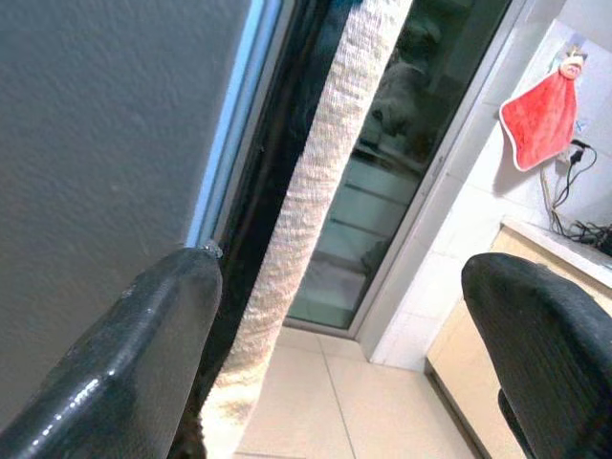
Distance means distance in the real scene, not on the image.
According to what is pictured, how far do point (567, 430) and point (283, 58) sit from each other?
0.326 ft

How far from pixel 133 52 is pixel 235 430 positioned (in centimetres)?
13.8

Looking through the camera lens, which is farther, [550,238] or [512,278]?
[550,238]

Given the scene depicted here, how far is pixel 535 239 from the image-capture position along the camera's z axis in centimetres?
107.6

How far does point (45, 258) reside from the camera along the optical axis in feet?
0.368

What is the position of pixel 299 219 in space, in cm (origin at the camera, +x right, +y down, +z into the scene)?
(-0.3, -0.3, 11.9)

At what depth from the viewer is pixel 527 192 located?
113.2 cm

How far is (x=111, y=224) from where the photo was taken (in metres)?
0.111

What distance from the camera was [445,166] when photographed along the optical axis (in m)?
1.179

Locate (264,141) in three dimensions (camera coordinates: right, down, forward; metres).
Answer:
(-0.012, -0.024, 0.109)

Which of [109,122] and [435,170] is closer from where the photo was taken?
[109,122]

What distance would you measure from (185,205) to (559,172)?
1254mm

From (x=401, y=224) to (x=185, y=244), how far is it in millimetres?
1257

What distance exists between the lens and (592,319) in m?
0.062

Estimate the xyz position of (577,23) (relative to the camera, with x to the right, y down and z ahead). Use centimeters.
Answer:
(66.2, -50.3, 95.1)

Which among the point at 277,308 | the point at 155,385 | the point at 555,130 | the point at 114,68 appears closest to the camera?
the point at 155,385

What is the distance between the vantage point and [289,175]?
111 mm

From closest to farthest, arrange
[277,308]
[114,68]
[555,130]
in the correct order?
[114,68], [277,308], [555,130]

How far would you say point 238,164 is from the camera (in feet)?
0.361

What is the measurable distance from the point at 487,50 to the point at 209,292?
1.224m

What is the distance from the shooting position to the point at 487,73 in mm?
1078

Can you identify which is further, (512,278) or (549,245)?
(549,245)

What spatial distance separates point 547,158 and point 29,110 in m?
1.198
